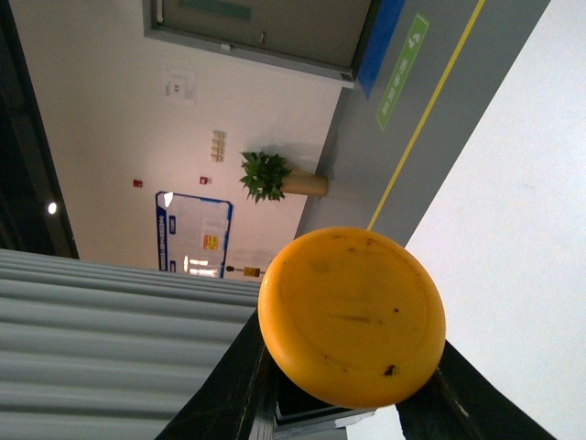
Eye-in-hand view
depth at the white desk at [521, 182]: 37.0 cm
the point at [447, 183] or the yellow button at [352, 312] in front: the yellow button at [352, 312]
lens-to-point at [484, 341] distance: 39.2 cm
